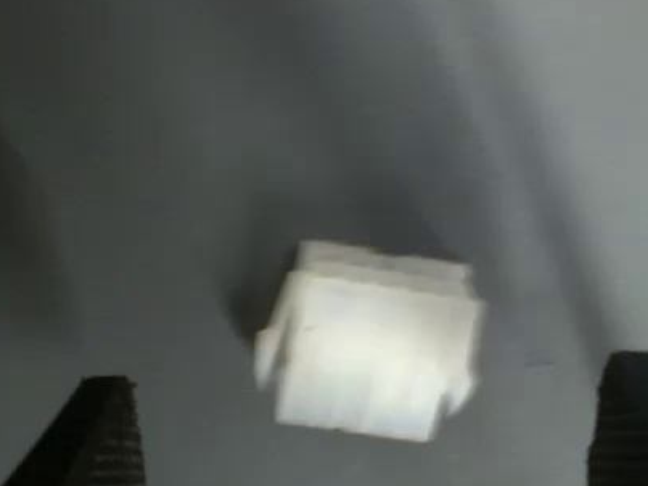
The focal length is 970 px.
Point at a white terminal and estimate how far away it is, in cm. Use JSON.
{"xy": [367, 350], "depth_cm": 13.2}
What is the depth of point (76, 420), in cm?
10.1
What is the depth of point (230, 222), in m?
0.14
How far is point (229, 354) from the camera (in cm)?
14.4
